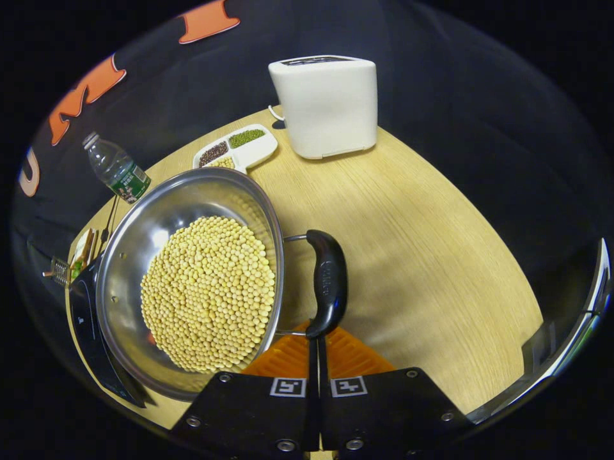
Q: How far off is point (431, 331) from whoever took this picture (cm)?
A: Somewhere near 13.2 cm.
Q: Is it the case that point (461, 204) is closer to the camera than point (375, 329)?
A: no
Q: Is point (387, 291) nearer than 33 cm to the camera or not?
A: yes
